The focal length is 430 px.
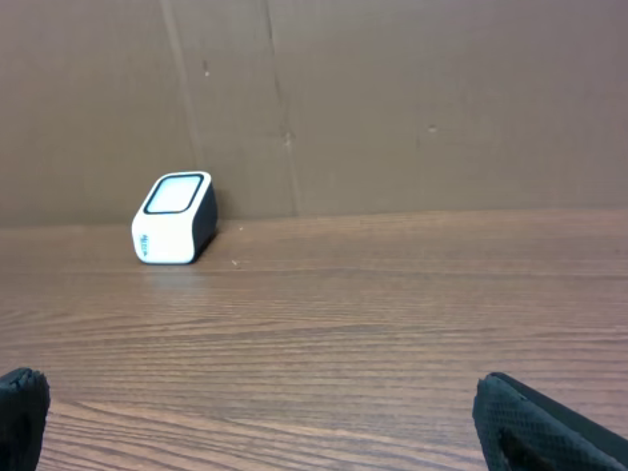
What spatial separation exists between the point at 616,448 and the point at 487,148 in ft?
1.80

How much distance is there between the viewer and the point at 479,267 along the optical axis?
476 mm

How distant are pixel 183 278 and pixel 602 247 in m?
0.47

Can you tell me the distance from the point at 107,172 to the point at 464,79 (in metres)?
0.55

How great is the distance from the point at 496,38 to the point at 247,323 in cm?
42.3

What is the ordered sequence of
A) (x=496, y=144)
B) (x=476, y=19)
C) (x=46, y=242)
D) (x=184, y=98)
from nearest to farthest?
(x=476, y=19)
(x=496, y=144)
(x=184, y=98)
(x=46, y=242)

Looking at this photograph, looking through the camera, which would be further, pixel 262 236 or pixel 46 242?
pixel 46 242

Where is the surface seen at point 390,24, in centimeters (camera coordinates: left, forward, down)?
(-8.9, 52.3, -25.1)

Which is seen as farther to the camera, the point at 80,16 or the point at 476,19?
the point at 80,16

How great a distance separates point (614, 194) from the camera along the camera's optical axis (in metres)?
0.56

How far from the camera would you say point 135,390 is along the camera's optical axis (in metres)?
0.36

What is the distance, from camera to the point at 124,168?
2.235ft

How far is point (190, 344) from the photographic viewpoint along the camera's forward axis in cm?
40.5

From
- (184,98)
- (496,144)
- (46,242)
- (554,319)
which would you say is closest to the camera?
(554,319)

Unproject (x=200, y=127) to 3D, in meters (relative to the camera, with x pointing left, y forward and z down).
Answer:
(0.168, 0.624, -0.159)

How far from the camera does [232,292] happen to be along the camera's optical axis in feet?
1.58

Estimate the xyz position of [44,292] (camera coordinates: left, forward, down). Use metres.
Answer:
(0.349, 0.527, 0.075)

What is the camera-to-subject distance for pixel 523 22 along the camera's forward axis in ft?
1.64

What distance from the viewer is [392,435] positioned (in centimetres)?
29.9

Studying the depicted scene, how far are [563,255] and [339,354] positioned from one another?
27.4 cm

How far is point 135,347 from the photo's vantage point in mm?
408

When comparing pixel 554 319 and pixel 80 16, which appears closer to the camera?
pixel 554 319

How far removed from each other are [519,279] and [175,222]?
1.294ft
